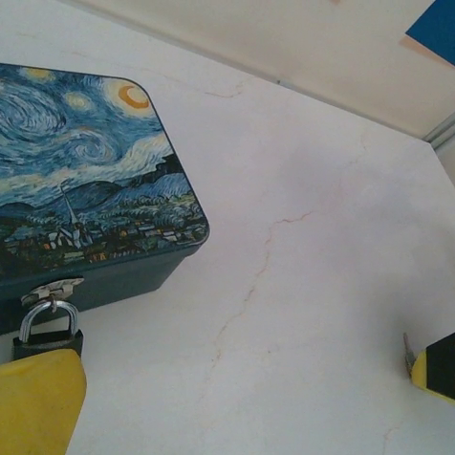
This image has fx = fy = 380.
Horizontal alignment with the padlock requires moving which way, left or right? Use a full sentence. Relative to the gripper, the padlock is on the left.
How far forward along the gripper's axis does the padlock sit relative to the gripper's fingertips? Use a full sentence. In the pointing direction, the distance still to close between the jaws and the padlock is 7.1 cm.
